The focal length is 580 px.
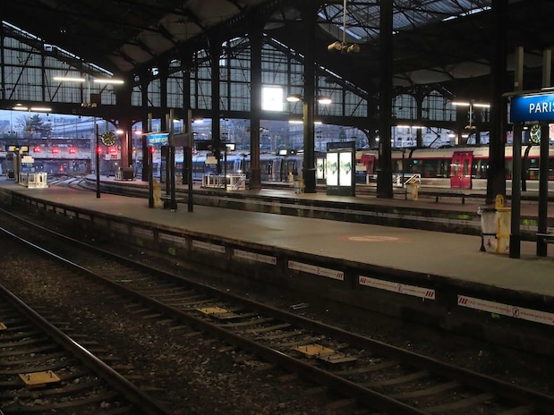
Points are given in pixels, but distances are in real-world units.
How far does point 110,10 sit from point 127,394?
118ft

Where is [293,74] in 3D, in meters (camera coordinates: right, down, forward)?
(1.51, -12.29, 53.42)

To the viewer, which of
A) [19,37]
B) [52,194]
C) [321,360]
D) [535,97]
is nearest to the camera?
[321,360]

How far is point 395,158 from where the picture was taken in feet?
125

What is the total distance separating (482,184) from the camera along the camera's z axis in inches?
1232

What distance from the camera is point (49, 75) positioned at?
1913 inches

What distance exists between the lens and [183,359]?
7.01m

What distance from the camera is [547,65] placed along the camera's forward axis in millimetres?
8977

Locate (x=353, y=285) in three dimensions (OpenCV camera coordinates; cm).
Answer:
(121, 124, 910)

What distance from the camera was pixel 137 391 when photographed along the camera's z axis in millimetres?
5543

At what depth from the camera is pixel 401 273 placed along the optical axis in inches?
321

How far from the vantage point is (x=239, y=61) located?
174ft

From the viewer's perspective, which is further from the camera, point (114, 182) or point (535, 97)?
point (114, 182)

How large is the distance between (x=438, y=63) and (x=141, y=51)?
22898mm

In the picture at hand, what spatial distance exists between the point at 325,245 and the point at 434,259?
254 centimetres

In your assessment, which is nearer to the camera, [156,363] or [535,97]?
[156,363]

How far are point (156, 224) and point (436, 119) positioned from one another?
47.3m

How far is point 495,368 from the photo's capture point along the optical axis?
21.3 ft

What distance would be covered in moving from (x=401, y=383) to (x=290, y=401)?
1228mm

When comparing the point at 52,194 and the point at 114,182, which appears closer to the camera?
the point at 52,194

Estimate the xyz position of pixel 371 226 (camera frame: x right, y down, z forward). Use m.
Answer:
(2.56, 0.52, 15.42)

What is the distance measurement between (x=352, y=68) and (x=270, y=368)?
4803cm

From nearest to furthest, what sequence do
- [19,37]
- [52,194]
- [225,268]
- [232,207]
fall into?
[225,268]
[232,207]
[52,194]
[19,37]
